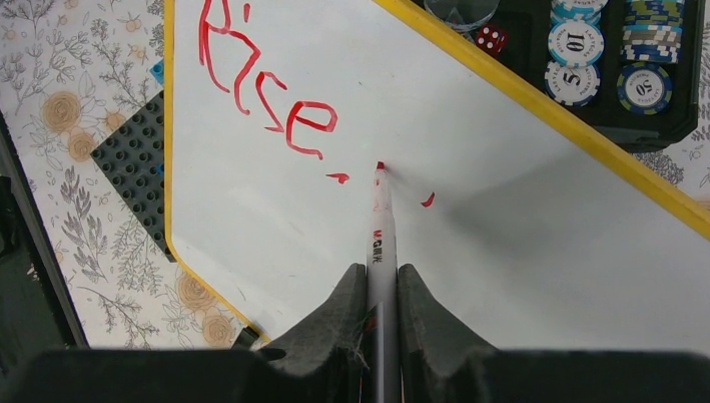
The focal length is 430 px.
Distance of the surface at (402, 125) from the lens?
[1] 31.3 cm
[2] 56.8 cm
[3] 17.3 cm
3
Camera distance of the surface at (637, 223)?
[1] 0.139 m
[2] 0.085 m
1
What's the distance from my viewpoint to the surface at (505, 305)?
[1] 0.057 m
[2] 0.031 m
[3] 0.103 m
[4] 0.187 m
4
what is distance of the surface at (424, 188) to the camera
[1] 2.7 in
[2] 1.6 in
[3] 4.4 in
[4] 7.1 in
4
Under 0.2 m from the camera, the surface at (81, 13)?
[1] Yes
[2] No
2
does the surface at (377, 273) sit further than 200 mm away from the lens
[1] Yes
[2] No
2
